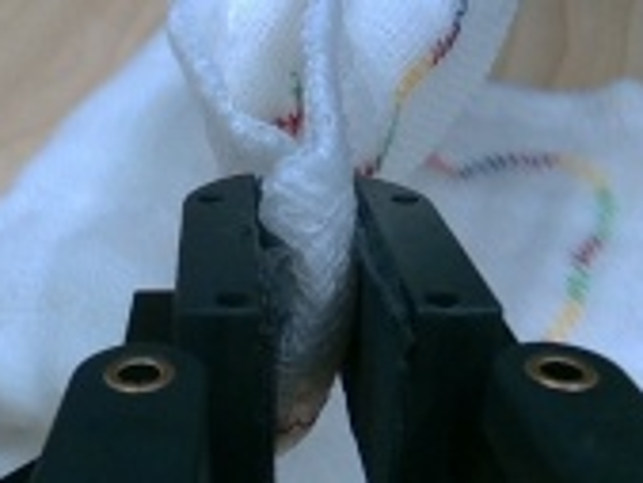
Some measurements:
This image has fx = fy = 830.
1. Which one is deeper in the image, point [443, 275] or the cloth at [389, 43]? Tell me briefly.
The cloth at [389, 43], I'd say.
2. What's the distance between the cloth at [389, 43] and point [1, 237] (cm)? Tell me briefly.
Estimated: 11.5cm.
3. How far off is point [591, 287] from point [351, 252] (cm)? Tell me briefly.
11.0cm
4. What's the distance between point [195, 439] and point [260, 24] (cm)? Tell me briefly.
6.6cm
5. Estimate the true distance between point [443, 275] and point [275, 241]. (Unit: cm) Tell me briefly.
roughly 2.2cm
